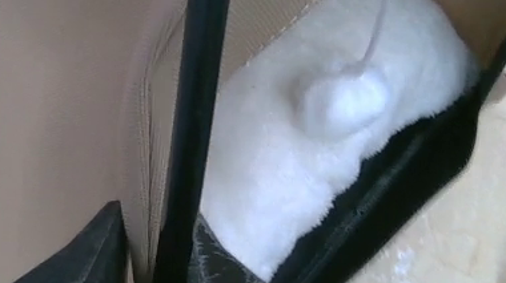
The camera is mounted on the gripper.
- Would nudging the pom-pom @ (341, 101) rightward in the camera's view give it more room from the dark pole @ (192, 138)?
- yes
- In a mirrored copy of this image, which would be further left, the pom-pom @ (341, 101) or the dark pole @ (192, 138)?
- the pom-pom
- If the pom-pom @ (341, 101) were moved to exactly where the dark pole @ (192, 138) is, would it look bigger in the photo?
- yes
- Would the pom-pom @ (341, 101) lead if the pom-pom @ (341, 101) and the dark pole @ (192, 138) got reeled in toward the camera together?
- no
